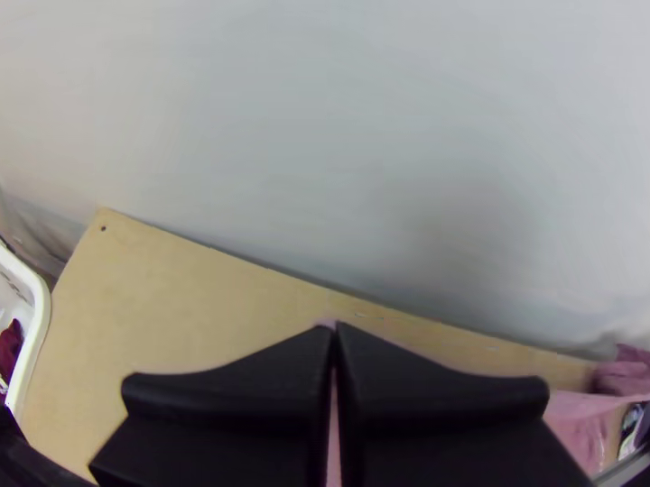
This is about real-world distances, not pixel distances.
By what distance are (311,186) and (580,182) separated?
22.7cm

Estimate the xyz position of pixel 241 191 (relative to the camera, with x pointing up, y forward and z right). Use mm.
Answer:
(47, 271, -75)

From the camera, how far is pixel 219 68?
173 mm

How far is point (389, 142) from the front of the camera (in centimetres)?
20.7

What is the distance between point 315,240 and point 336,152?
110 mm

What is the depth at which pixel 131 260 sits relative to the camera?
29.8 centimetres

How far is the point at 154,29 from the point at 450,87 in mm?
194

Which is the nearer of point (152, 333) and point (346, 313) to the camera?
point (152, 333)

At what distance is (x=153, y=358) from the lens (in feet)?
0.83

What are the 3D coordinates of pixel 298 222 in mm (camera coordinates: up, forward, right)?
(20, 293, -25)

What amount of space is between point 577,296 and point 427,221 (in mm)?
266

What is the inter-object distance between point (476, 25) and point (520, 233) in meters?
0.20

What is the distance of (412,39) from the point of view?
14.1cm

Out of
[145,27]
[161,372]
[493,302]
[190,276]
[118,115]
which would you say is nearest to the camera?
[145,27]

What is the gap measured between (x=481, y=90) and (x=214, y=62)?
0.17 metres

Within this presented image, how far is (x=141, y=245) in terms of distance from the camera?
30.9 cm

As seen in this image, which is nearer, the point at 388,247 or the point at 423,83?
the point at 423,83

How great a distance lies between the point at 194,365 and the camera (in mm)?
262

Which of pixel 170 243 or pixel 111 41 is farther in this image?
pixel 170 243

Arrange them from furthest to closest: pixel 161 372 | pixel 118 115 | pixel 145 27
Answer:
pixel 161 372, pixel 118 115, pixel 145 27

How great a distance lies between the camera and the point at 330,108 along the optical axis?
0.19m

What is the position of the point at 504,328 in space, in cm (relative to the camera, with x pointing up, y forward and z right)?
(-12.5, 39.2, 26.3)

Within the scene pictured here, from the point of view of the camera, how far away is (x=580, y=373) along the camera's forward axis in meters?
0.36
